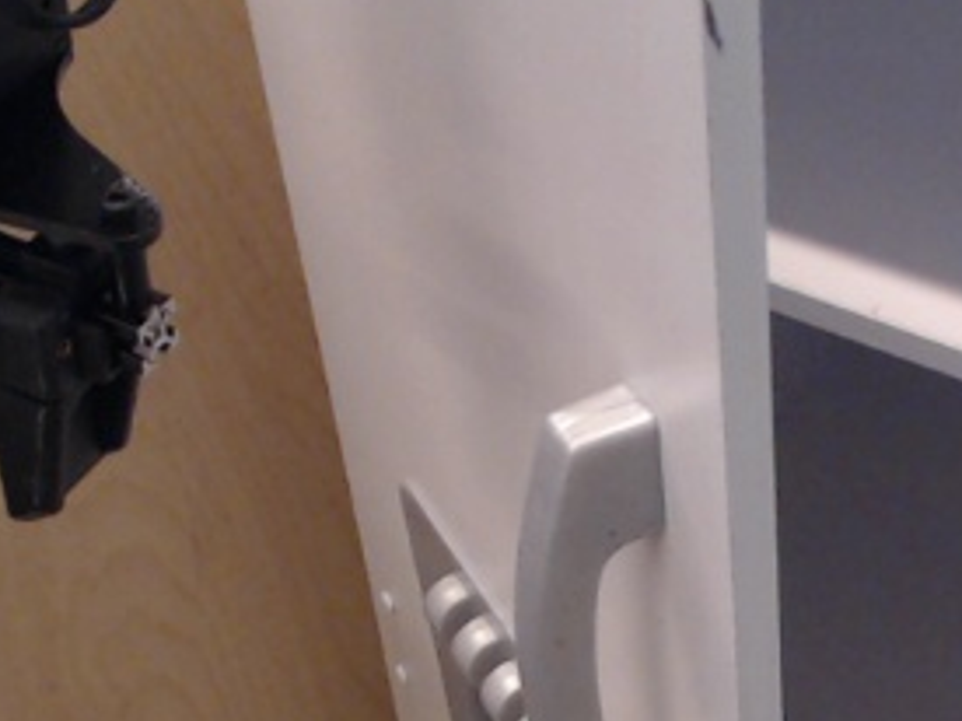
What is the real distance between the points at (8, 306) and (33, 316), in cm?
0.5
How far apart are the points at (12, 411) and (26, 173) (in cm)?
4.1
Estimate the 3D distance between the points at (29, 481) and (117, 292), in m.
0.045
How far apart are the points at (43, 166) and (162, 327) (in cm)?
3.1
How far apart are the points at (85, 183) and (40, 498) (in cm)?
6.1
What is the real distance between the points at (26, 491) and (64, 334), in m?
0.040
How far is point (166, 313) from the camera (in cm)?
35.3
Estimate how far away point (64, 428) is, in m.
0.359
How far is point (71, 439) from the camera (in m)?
0.378
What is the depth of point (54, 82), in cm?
35.7
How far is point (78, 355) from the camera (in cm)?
35.2
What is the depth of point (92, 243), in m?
0.334
